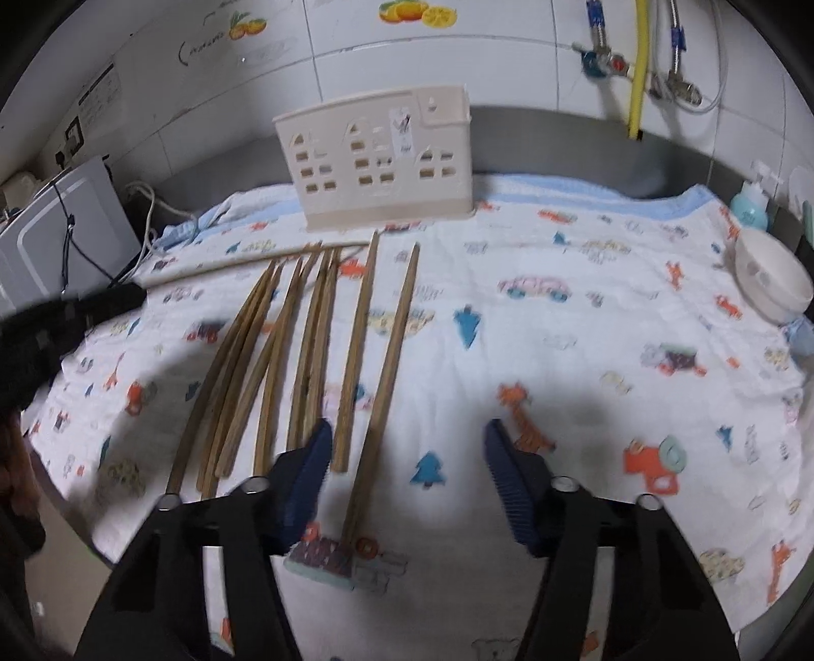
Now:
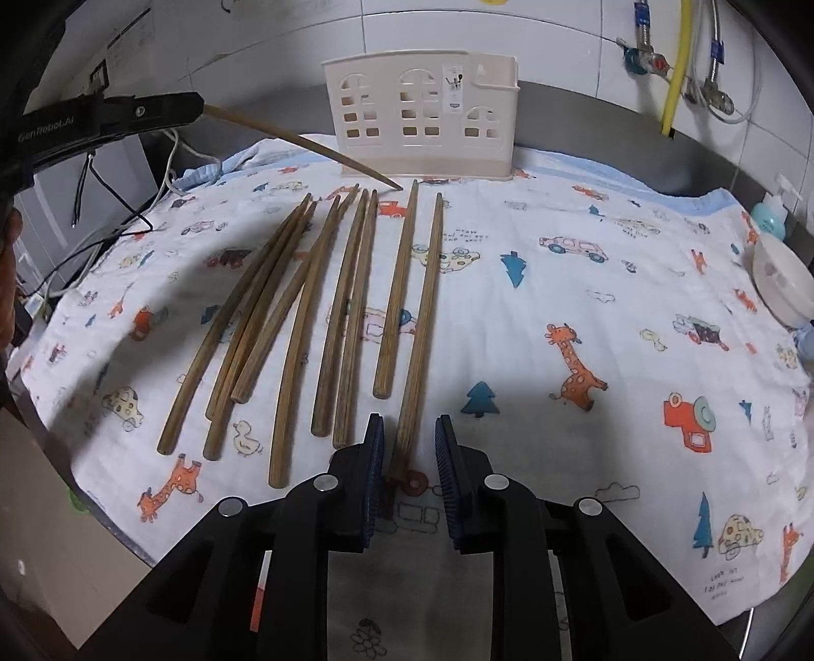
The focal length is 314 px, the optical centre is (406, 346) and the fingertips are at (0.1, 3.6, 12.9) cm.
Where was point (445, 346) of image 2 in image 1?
[396, 419]
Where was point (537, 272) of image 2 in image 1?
[492, 325]
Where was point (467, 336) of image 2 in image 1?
[417, 408]
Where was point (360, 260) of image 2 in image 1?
[320, 331]
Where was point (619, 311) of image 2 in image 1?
[580, 356]
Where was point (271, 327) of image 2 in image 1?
[244, 406]
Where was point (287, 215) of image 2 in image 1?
[255, 283]
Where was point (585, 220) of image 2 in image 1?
[548, 253]
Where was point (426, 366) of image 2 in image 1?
[380, 439]
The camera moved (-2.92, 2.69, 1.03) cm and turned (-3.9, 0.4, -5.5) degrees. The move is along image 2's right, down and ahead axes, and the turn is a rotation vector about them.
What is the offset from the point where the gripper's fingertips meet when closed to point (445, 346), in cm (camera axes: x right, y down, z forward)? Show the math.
Match in image 1: (396, 419)
Lens distortion: small
Corrected for the turn = (396, 419) rotated by (3.9, -0.4, 5.5) degrees = (388, 395)
Disparity in x = 388 - 445 = -57 px
Pixels from centre = 388 - 406 = -18 px
Depth = (focal length * move right - pixels from centre * move ahead) / disparity = (314 * (-2.92) - (-18) * 1.03) / (-57) = (-916.88 - (-18.54)) / (-57) = -898.34 / (-57) = 15.8 cm
Right of the camera = (x - centre x) * depth / focal length = (445 - 406) * 15.8 / 314 = 2.0 cm
Down from the camera = (y - centre y) * depth / focal length = (346 - 346) * 15.8 / 314 = 0.0 cm
From the fingertips = (right, down, depth) - fingertips = (2.0, 0.0, 15.8) - (0.1, 3.6, 12.9) = (1.9, -3.6, 2.9) cm
If I closed now, would that point be between the fingertips? no
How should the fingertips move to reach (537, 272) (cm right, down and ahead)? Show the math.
Match in image 1: (492, 325)
Lens distortion: too large to triangulate
Depth by eye: about 18.8 cm
Right of the camera: about 8.6 cm
Down from the camera: about -4.8 cm
From the fingertips = (right, down, depth) - fingertips = (8.6, -4.8, 18.8) - (0.1, 3.6, 12.9) = (8.5, -8.4, 5.9) cm
If I closed now, would that point be between the fingertips? no
